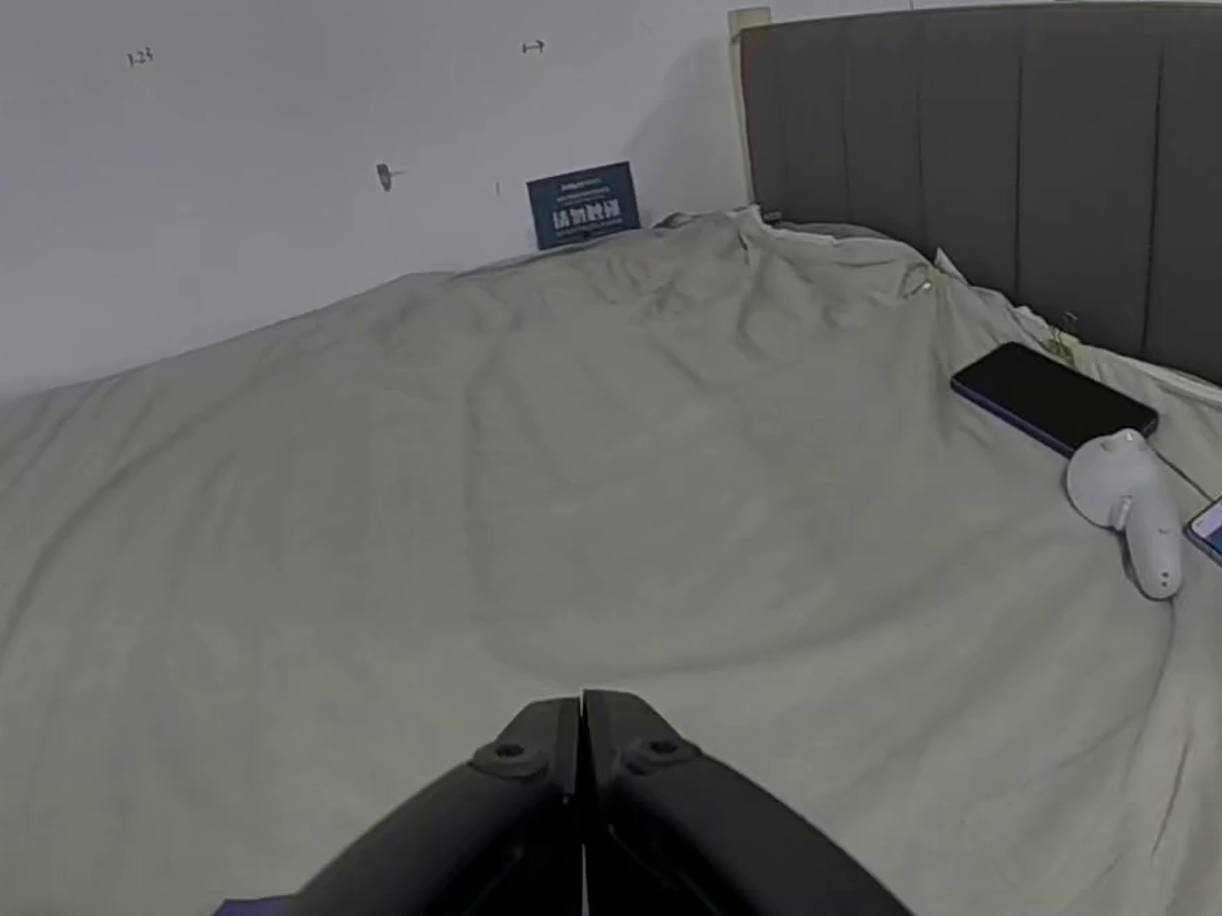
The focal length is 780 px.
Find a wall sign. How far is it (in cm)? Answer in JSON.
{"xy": [572, 206], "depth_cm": 127.6}
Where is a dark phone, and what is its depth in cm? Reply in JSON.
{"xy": [1011, 381], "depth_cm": 56.6}
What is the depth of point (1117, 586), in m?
0.370
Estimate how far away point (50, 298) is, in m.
1.079
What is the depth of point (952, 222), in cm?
74.0
